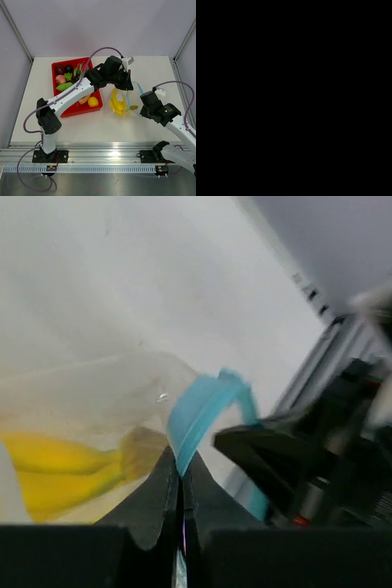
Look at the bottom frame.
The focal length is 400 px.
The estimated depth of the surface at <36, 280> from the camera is 38 cm.
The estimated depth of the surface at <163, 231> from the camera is 46 cm.
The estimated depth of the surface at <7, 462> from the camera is 30 cm.
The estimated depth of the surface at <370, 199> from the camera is 51 cm.
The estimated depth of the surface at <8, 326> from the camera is 36 cm.
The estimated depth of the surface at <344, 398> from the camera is 20 cm.
